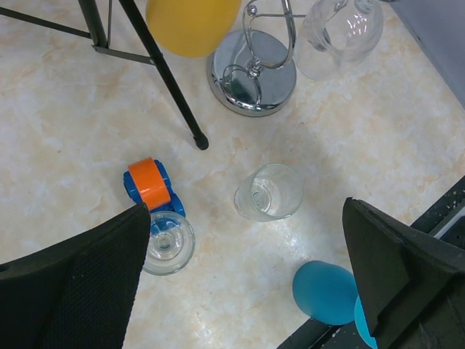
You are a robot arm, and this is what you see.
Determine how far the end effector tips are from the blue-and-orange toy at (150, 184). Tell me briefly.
Straight-line range from the fingertips to the blue-and-orange toy at (150, 184): 27.2 centimeters.
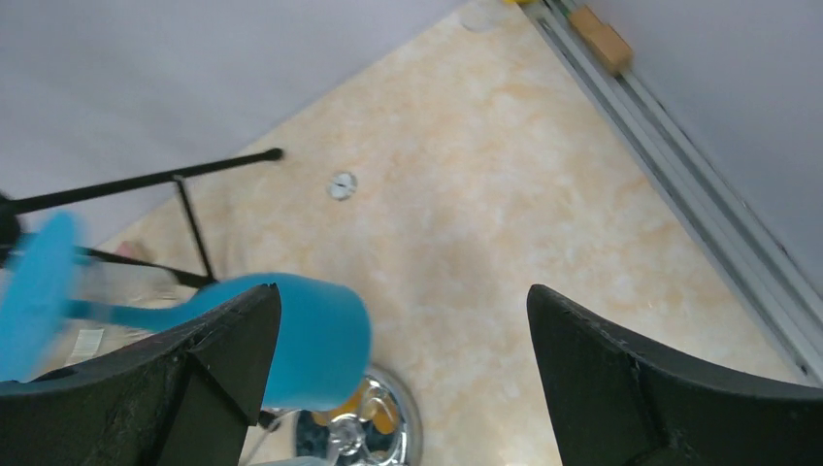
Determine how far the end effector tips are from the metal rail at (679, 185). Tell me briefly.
Straight-line range from the fingertips to the metal rail at (679, 185): 37.9 centimeters.
